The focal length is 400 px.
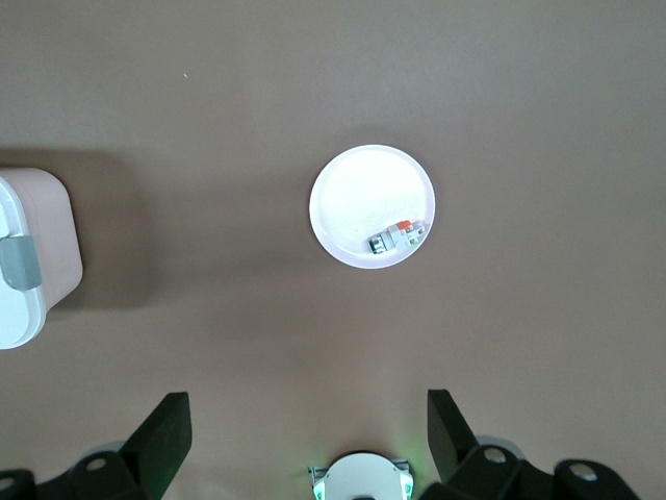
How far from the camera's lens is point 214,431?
730mm

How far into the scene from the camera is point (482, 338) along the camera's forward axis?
675 millimetres

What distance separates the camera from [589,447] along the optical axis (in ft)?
2.437

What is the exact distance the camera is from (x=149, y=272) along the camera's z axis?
64.0 centimetres

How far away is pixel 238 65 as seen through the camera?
551mm

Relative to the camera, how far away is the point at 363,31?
1.770ft

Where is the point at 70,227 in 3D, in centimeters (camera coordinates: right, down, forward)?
(-39.3, -3.6, 59.2)

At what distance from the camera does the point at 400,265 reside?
637 millimetres

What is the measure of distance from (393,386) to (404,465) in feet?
0.572

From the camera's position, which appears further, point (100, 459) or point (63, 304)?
point (63, 304)

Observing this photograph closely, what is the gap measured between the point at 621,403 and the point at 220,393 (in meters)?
0.717

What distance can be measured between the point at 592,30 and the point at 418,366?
0.556m

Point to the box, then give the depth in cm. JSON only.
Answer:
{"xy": [47, 239], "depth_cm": 53.0}

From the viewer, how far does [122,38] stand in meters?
0.541

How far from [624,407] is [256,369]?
0.662 metres

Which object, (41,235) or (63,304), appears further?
(63,304)

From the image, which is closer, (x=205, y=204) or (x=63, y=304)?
(x=205, y=204)

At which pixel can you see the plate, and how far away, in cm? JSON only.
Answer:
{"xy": [355, 189], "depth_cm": 59.7}

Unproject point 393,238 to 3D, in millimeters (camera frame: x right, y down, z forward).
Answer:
(85, -20, 591)
